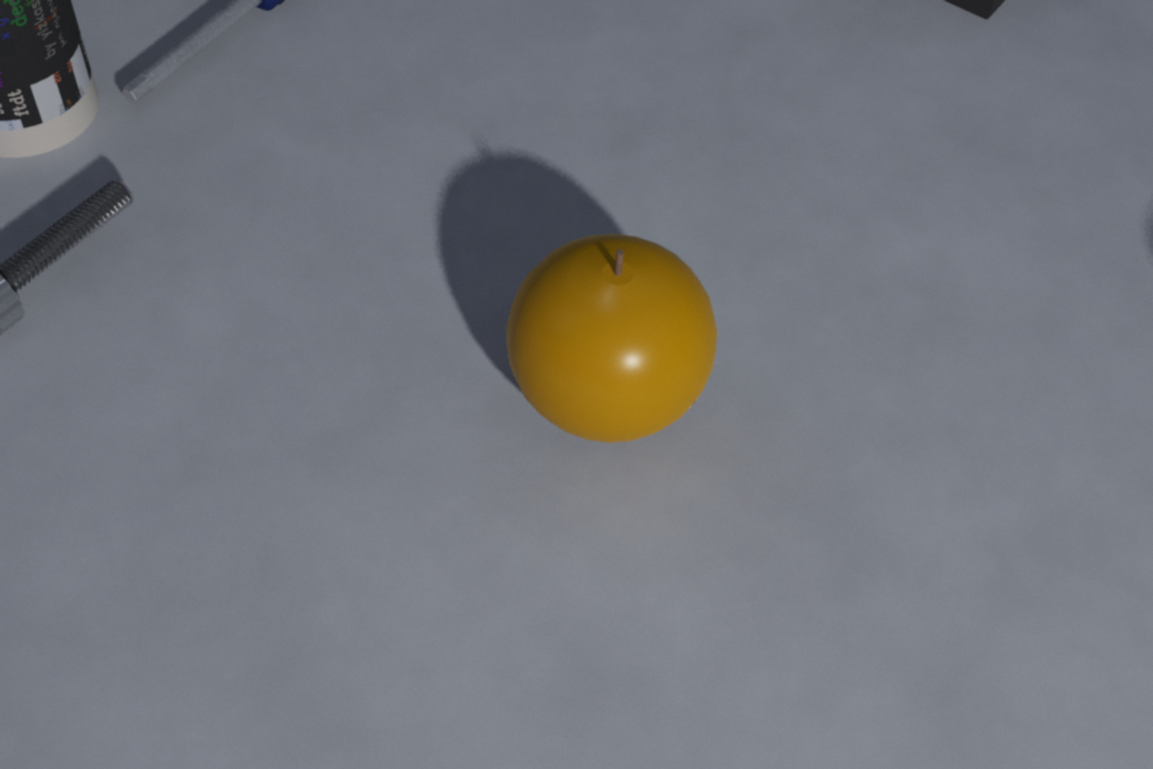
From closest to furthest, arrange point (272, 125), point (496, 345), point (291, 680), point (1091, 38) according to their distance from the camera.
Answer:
point (291, 680) → point (496, 345) → point (272, 125) → point (1091, 38)

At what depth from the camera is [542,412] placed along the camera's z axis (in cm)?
48.9

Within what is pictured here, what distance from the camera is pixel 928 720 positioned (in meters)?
0.451

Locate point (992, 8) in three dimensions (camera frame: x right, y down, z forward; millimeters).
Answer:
(192, -174, 661)

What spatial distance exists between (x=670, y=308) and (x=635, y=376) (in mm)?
26

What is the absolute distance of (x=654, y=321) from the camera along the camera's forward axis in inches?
18.31

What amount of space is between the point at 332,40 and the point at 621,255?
0.800 ft

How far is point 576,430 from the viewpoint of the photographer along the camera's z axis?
0.486 meters

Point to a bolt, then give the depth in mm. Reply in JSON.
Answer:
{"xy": [57, 246], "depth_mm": 535}

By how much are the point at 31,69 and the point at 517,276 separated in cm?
20.6

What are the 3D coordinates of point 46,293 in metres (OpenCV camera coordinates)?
(-0.202, -0.035, 0.543)

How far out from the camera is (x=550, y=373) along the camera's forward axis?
47.0cm

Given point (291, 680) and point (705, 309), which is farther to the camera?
point (705, 309)

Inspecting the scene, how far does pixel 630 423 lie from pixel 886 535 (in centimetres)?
9.9

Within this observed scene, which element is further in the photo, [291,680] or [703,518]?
[703,518]

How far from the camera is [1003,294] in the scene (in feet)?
1.847

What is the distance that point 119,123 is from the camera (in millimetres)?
601

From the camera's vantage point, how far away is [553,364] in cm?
46.9
